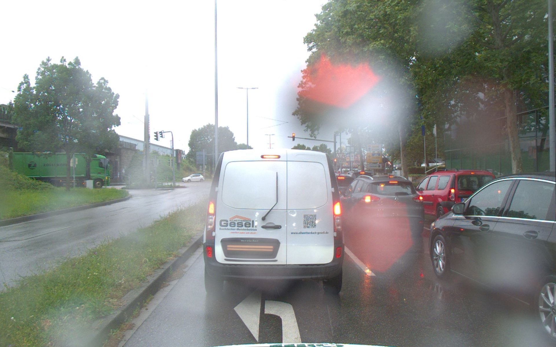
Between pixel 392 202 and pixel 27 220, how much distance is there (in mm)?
14443

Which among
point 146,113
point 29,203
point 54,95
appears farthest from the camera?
point 146,113

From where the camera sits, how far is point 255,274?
5.36 m

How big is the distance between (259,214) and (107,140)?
91.7ft

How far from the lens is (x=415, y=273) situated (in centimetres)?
1141

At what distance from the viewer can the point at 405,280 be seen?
11142mm

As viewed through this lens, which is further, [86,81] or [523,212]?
[86,81]

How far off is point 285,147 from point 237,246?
1.25 metres

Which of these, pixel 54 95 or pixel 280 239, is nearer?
pixel 280 239

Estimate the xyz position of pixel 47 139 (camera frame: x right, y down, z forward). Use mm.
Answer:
(-14906, -1885, 29635)

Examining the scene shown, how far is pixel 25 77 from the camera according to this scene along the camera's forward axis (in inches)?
1226

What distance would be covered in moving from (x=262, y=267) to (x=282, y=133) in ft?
4.96

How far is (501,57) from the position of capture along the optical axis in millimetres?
16764

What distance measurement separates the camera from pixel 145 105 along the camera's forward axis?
52.3 metres

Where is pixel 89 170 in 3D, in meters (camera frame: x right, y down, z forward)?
(-21.90, 0.00, 52.91)

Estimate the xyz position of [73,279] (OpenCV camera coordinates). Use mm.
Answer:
(-2473, 1228, 5546)

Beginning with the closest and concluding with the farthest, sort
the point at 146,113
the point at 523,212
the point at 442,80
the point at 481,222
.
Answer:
the point at 523,212 → the point at 481,222 → the point at 442,80 → the point at 146,113

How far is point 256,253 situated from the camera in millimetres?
5433

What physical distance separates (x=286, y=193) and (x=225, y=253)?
97 cm

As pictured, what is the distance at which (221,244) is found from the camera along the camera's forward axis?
17.9 feet

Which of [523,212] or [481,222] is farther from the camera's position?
[481,222]

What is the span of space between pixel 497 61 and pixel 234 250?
14725mm

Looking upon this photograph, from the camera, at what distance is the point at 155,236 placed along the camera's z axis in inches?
333
